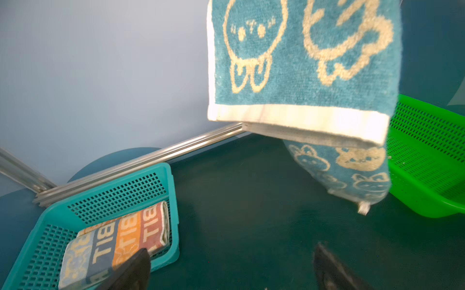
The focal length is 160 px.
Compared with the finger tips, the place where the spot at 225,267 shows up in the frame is lower.
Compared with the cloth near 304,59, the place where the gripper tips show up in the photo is lower.
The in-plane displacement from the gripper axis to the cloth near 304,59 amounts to 5.7 cm to the right and 9.0 cm up.
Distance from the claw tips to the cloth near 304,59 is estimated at 13.0 cm.
